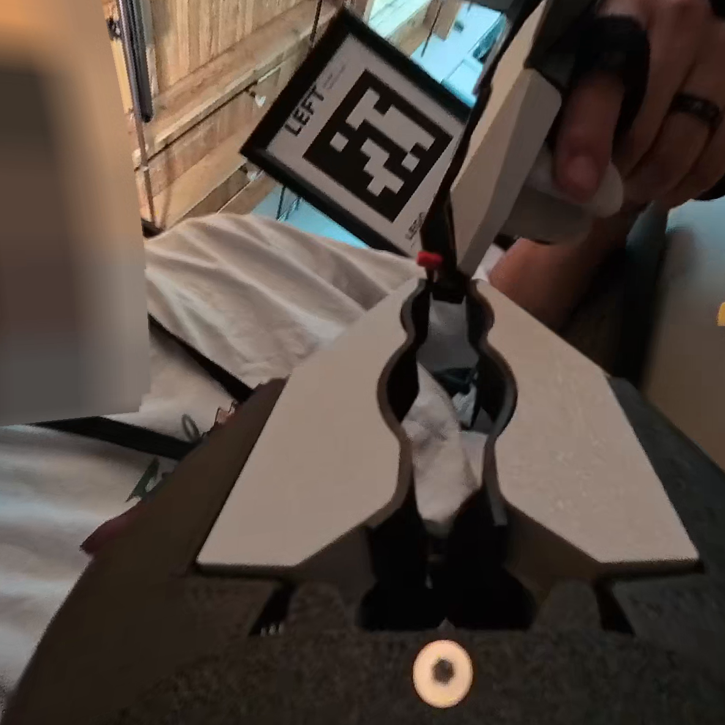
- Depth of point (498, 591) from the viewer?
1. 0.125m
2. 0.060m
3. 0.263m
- 3.
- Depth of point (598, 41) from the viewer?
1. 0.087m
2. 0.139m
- 2.
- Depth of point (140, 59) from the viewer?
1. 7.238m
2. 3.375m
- 2.
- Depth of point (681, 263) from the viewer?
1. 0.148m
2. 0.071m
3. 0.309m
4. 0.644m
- 3.
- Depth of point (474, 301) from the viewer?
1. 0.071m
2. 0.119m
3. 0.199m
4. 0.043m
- 2.
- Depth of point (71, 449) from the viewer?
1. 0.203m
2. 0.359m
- 2.
